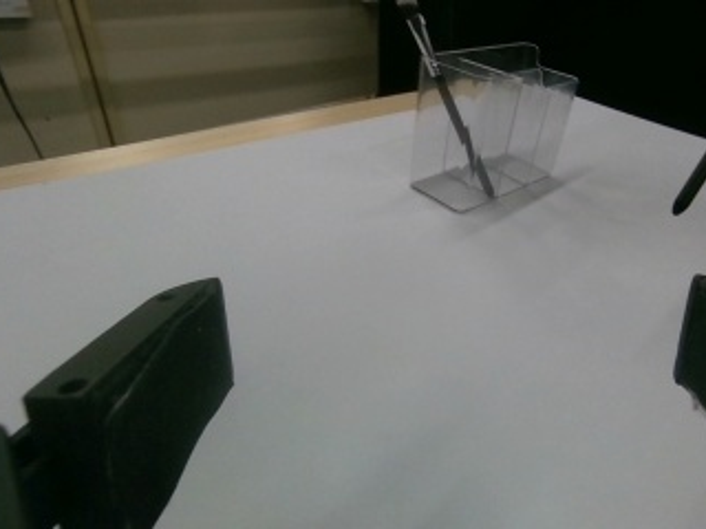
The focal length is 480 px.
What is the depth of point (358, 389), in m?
0.218
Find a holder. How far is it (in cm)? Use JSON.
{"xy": [512, 95], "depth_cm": 32.3}
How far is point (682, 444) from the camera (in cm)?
20.9
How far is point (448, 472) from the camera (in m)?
0.189
